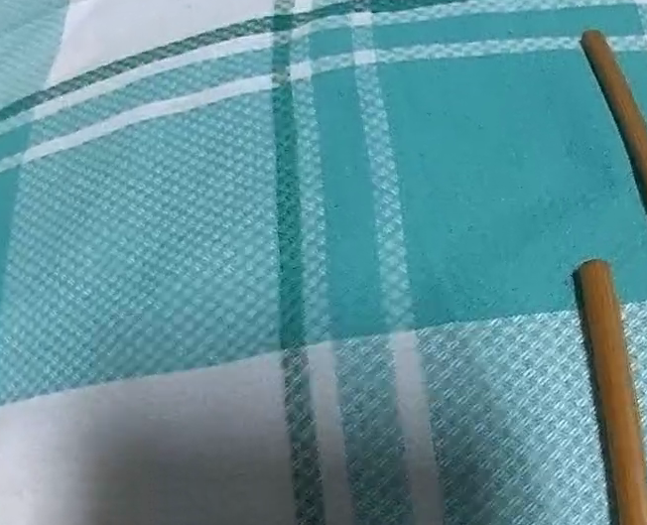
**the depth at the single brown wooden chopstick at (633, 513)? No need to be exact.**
9 centimeters

